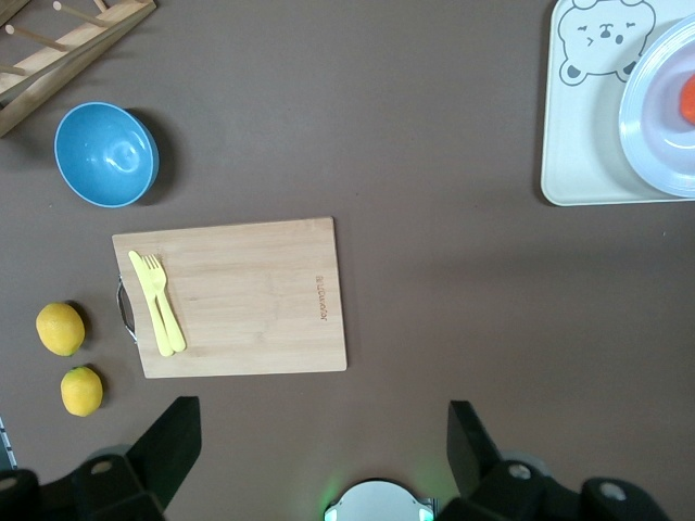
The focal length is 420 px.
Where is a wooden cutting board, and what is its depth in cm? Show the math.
Position in the image: (234, 295)
Opposite edges: (121, 311), (341, 293)
Span in the image = √((341 − 121)² + (311 − 293)²) = 221 px
Physical span ≈ 35.3 cm
Depth = focal length × physical span ÷ span in the image = 420 × 35.3 ÷ 221 = 67.1 cm
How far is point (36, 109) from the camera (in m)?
0.595
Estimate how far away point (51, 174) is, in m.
0.617
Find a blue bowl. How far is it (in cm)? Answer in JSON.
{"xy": [106, 155], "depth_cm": 58.8}
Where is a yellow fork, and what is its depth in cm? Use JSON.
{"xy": [159, 281], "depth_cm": 63.0}
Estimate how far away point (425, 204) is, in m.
0.594
